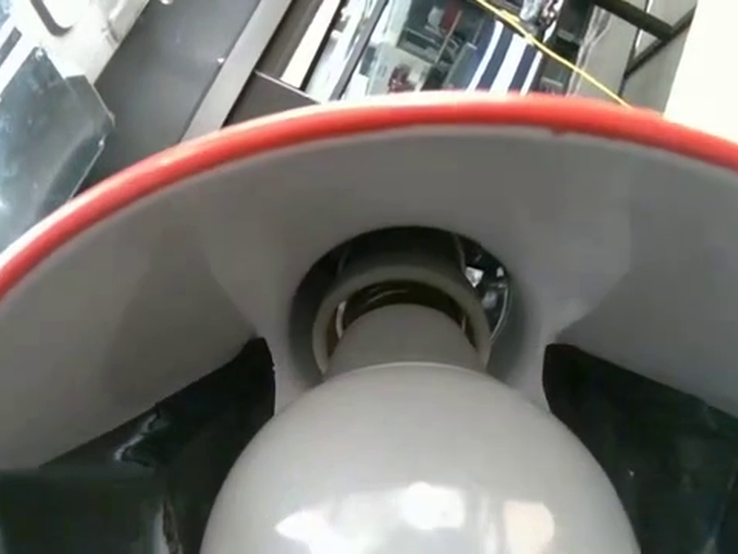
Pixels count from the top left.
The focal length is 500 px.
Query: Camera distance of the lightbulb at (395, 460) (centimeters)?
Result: around 6.0 cm
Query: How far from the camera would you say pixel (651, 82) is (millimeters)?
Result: around 2902 mm
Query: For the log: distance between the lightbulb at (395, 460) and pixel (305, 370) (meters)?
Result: around 0.054 m
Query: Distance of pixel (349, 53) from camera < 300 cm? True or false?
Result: false
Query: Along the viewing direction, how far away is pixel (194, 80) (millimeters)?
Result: around 3535 mm
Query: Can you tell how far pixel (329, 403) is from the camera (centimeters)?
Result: around 7.1 cm
